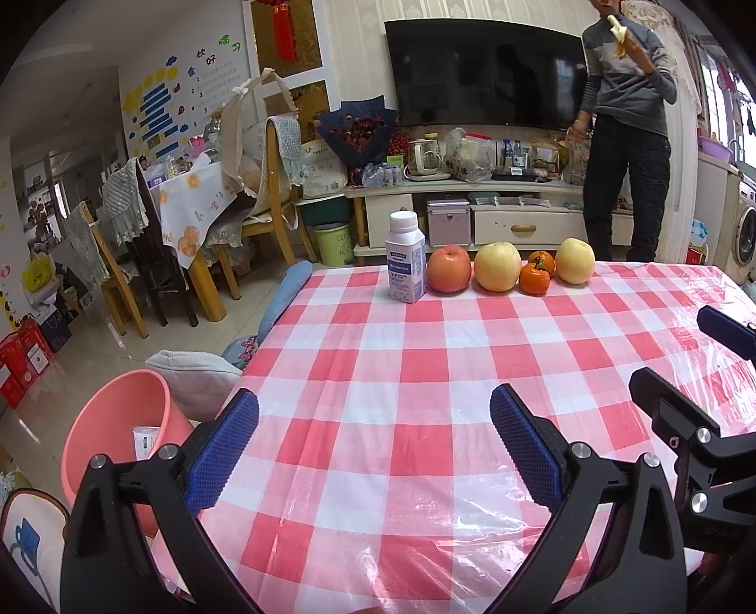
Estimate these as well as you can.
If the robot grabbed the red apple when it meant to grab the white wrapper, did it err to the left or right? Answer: Right
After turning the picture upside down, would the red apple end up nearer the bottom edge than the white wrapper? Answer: Yes
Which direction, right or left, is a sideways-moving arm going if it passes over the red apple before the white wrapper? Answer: Left
